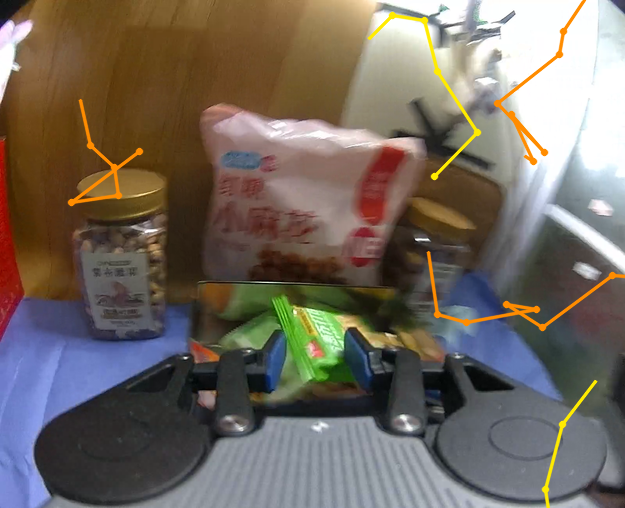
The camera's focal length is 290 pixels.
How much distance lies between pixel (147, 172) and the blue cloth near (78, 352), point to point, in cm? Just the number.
19.5
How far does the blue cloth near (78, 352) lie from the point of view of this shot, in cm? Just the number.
20.2
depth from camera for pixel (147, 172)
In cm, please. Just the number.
24.7
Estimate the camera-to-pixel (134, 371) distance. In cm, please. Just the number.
21.8
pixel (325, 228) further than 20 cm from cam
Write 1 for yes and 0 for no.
1
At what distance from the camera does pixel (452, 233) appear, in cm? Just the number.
32.1
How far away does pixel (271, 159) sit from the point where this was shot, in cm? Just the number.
24.6
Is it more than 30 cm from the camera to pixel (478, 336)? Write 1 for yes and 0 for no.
1
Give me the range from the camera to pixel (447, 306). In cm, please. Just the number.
44.3
